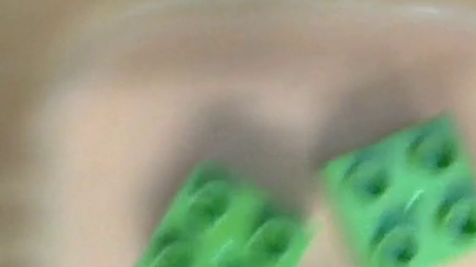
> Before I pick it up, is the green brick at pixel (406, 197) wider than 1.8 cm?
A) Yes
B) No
A
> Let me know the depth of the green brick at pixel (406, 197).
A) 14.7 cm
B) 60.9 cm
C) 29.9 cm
A
